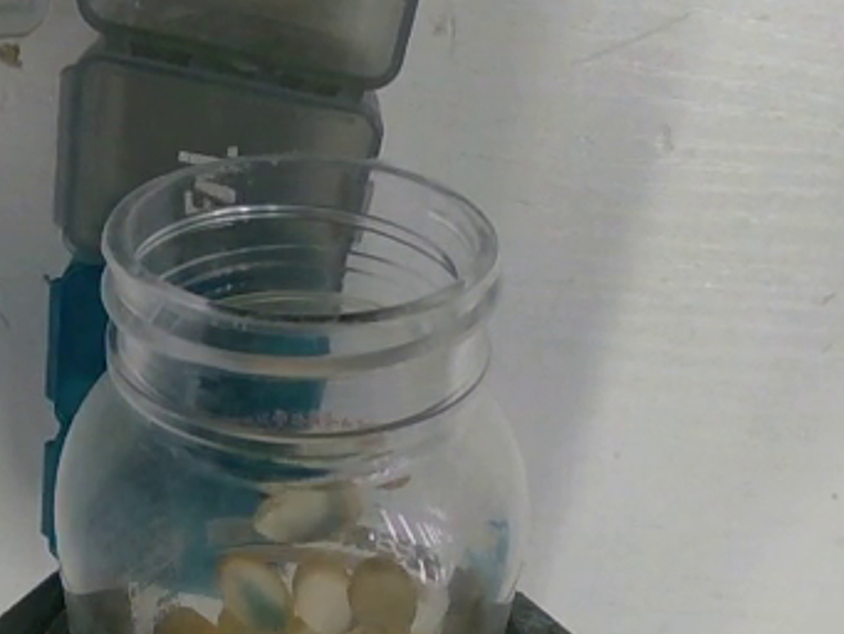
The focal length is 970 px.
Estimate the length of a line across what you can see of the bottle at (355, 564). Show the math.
Actual span ≈ 4.7 cm
Endpoints: (63, 564), (518, 564)
Apparent span = 518 − 63 = 455 px
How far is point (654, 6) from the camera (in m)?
0.127
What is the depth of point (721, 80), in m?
0.132
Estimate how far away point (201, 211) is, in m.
0.102
